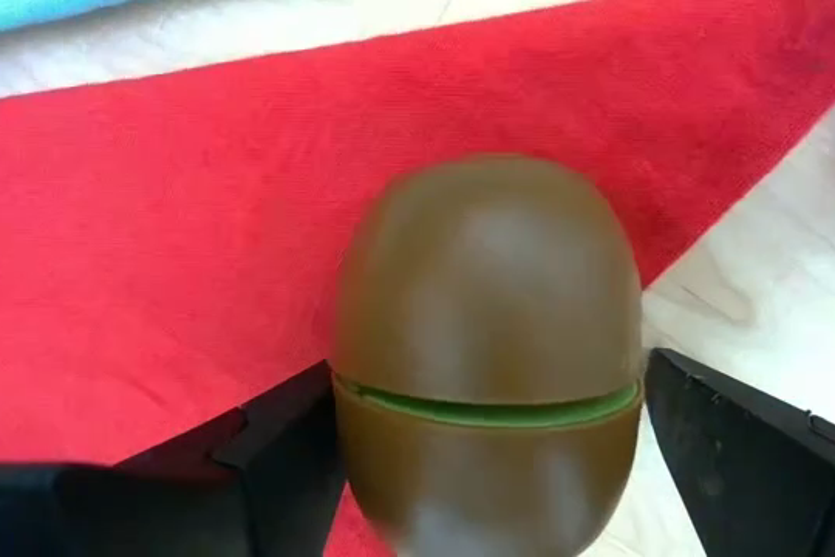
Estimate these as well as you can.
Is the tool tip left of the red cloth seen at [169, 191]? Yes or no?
No.

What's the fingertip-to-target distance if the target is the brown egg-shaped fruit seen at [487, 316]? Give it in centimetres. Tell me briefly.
Straight-line range from the fingertips to the brown egg-shaped fruit seen at [487, 316]: 4.4 cm.

